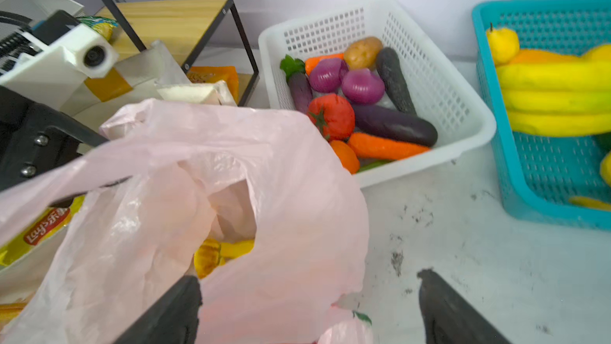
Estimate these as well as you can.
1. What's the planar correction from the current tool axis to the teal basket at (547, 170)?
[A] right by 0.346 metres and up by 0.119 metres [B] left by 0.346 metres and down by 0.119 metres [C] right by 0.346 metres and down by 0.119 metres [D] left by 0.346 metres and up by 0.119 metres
C
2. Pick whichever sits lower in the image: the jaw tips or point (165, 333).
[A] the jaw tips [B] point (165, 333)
B
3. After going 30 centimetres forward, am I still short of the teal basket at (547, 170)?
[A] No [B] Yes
A
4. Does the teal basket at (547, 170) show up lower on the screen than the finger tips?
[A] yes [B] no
B
